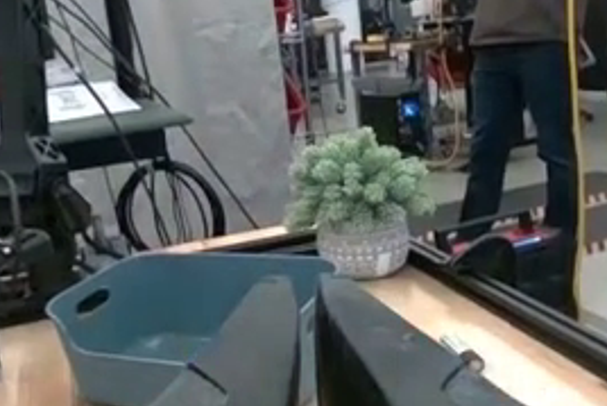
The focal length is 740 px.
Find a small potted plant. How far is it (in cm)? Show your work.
Pixel: (358, 187)
Opposite edges: (296, 164), (409, 235)
Apparent size = √((409 − 296)² + (235 − 164)²) = 133 px
Real size ≈ 13.2 cm
Depth = focal length × real size / apparent size = 740 × 13.2 / 133 = 73.4 cm
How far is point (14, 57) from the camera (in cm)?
72.5
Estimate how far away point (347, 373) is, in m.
0.080
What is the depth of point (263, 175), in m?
2.510
